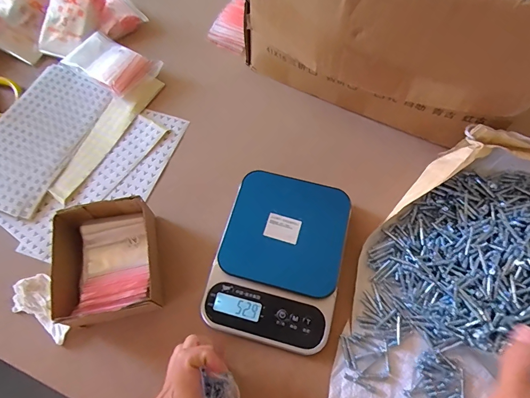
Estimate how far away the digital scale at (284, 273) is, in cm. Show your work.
Opposite edges: (303, 179), (256, 342)
Real span ~ 20.1 cm
Span in pixels = sqrt((303 - 256)**2 + (342 - 179)**2) = 170 px
Focal length ~ 340 px
Depth = focal length * real span / span in pixels = 340 * 20.1 / 170 = 40.2 cm
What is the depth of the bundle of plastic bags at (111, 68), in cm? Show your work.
Opposite edges: (82, 42), (155, 77)
Real span ~ 12.9 cm
Span in pixels = sqrt((155 - 82)**2 + (77 - 42)**2) = 81 px
Depth = focal length * real span / span in pixels = 340 * 12.9 / 81 = 54.1 cm
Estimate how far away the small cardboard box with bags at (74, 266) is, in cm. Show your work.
Opposite edges: (105, 200), (105, 321)
Real span ~ 14.2 cm
Span in pixels = 321 - 200 = 121 px
Depth = focal length * real span / span in pixels = 340 * 14.2 / 121 = 39.9 cm
